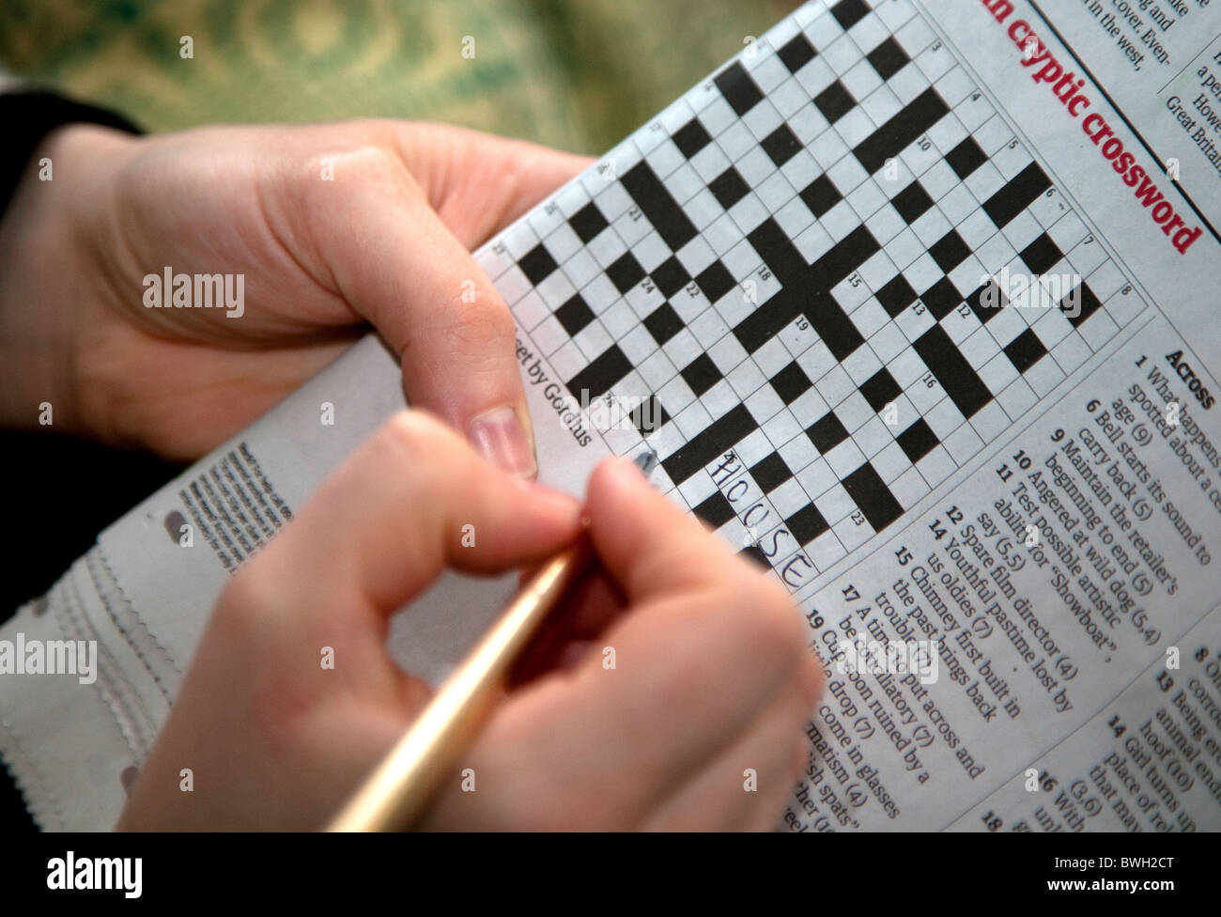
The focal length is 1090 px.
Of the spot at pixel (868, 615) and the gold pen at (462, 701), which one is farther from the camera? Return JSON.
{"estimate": "spot at pixel (868, 615)"}
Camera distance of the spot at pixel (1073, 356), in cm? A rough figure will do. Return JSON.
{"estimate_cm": 26}
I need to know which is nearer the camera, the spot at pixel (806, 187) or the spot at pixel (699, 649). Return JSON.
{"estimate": "spot at pixel (699, 649)"}
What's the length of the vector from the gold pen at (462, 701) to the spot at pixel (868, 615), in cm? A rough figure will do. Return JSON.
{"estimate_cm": 11}
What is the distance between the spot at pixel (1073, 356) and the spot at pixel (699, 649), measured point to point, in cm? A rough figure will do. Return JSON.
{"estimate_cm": 13}
